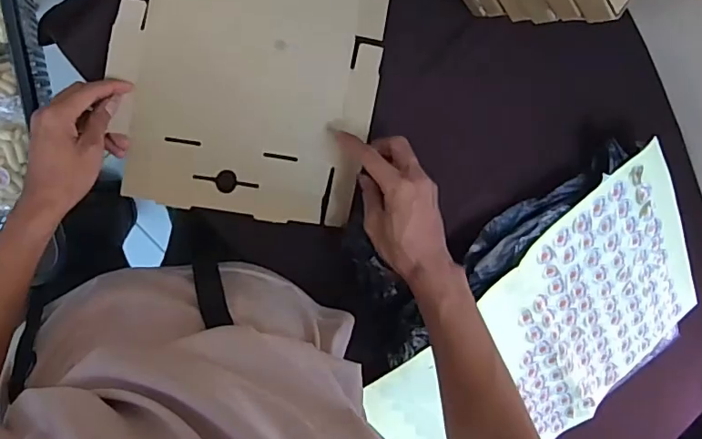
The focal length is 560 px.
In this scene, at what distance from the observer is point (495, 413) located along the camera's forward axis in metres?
0.43

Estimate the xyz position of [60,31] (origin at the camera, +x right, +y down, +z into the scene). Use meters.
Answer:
(-0.266, -0.178, 0.454)

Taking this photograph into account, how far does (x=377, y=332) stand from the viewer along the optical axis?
22.84 inches

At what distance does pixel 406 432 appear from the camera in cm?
66.2

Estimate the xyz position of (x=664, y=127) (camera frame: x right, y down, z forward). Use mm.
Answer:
(447, -116, 690)

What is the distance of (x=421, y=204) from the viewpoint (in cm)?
50.5

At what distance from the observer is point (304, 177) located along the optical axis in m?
0.55

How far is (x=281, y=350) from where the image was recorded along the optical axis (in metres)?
0.41

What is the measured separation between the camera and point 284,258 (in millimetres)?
552

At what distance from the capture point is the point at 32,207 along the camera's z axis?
39.4 centimetres

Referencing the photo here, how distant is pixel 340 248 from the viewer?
0.56 m
